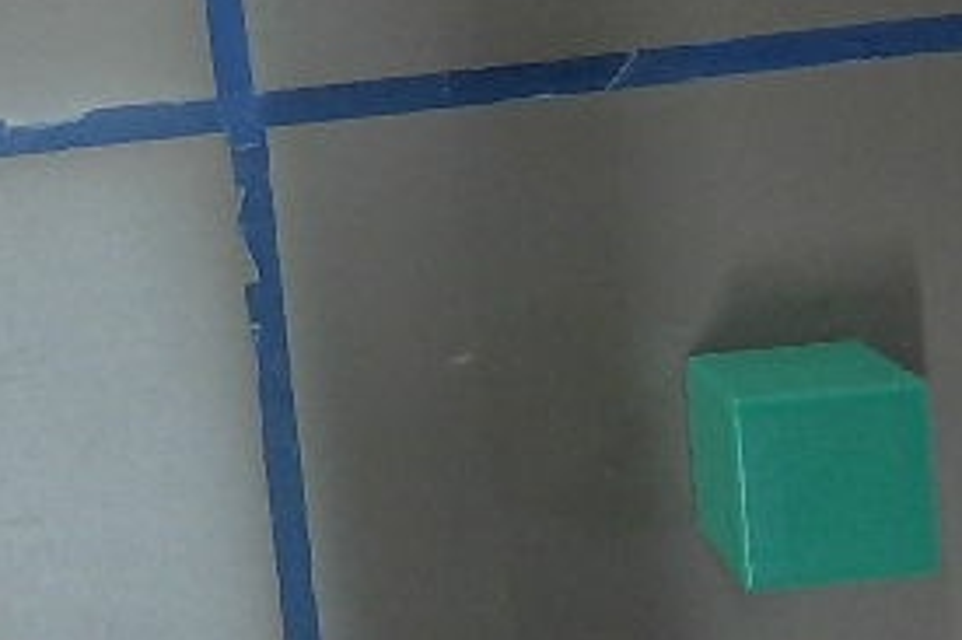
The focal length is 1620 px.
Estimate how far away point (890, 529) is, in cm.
39.8
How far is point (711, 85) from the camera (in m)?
0.436
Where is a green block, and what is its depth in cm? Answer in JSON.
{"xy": [809, 435], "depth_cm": 39.5}
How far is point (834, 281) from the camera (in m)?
0.443
